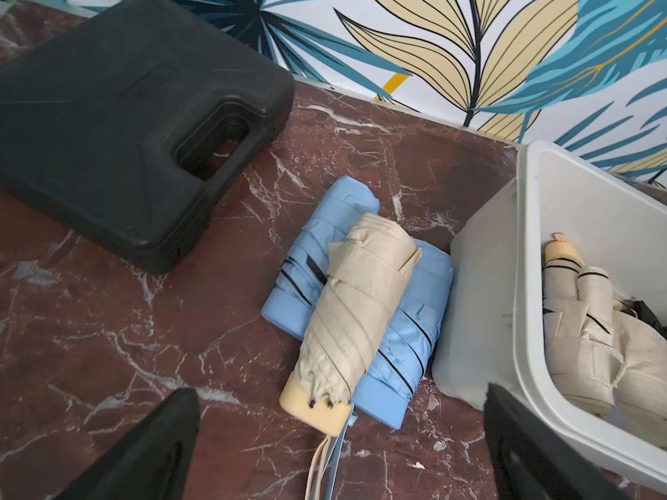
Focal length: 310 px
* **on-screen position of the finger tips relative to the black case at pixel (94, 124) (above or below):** below
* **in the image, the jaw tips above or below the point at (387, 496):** above
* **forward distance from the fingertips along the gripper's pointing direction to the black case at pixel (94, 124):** 19 centimetres
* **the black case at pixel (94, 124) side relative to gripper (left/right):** left
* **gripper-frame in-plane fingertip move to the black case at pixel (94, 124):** left: 19 centimetres, up: 5 centimetres
